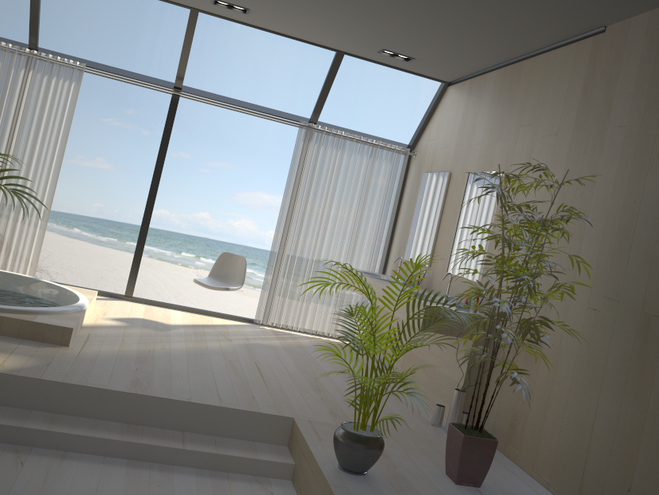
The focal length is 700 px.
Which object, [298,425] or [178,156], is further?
[178,156]

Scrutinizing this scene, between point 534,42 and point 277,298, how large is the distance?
3.55m

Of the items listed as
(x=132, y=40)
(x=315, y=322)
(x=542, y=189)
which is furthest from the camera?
(x=132, y=40)

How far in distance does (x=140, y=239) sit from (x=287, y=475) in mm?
3557

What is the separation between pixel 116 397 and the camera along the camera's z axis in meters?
4.00

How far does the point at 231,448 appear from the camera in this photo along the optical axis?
4.00m

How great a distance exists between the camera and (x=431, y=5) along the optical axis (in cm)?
462

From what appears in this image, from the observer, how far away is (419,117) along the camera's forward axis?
1717 cm

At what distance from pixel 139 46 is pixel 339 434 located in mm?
14689

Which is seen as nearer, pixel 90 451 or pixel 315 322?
pixel 90 451

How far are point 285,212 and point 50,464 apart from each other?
3878 mm

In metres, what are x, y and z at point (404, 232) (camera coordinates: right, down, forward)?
(0.76, -0.15, 7.11)

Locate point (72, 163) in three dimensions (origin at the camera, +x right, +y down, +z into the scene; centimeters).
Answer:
(-585, -191, 1608)

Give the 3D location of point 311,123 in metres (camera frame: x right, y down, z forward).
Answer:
(-0.18, -1.25, 7.02)

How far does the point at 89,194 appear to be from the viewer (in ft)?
53.5

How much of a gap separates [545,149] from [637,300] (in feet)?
4.89

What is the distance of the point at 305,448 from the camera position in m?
3.84

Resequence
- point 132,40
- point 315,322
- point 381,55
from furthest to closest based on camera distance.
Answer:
point 132,40 → point 315,322 → point 381,55

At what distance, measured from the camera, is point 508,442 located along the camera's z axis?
4.44 m

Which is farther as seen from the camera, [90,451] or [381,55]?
[381,55]

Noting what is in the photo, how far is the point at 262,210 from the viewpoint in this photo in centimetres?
1726

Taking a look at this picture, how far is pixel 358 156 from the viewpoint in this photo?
23.6ft

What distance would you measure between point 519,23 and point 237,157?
13029mm
